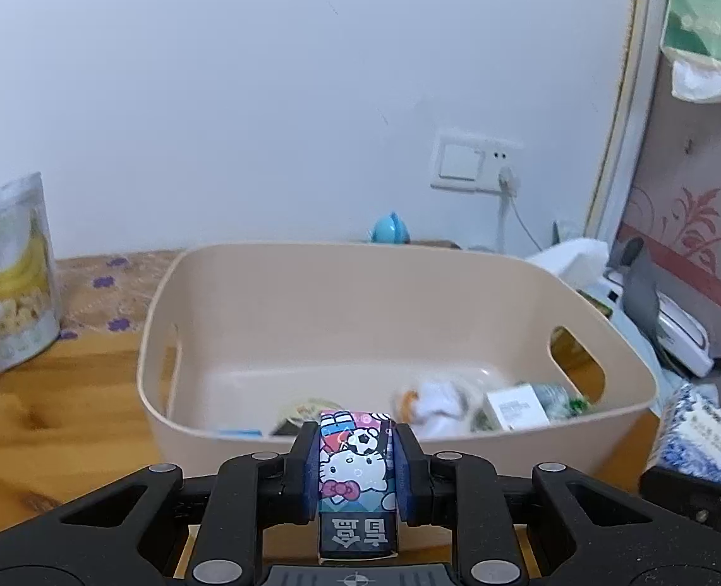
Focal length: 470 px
need distance the beige plastic bin near (294, 298) to the tissue pack near (695, 442)
A: 0.55 m
B: 1.91 m
C: 0.29 m
D: 1.02 m
C
farther from camera: the wooden table near (12, 445) or the tissue pack near (695, 442)?
A: the tissue pack
B: the wooden table
B
distance camera the white box near (515, 408)
A: 0.26 m
B: 0.13 m
A
Tell me how far into the scene the small cartoon-cat box near (355, 481) sits, measured from the camera.
A: 0.12 m
B: 0.20 m
C: 0.07 m
D: 0.04 m
A
Work out which of the surface at (576, 183) and the surface at (426, 42) is closer to the camera.
A: the surface at (426, 42)
B: the surface at (576, 183)
A
